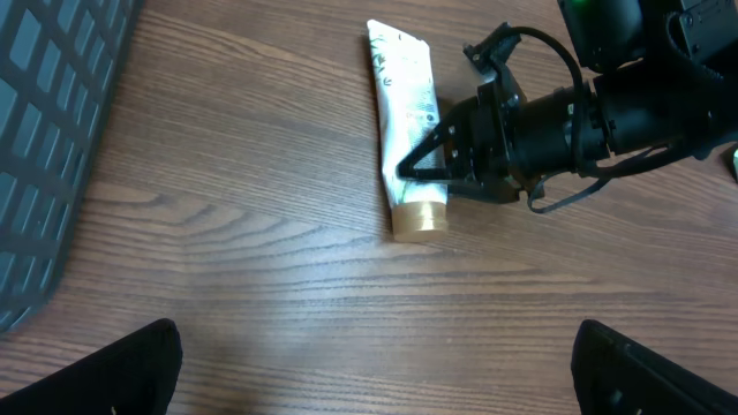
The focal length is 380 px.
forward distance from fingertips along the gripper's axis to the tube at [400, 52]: 12.4 inches
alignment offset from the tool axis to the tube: 1.1 inches to the right, 1.9 inches up
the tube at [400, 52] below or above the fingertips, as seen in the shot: above
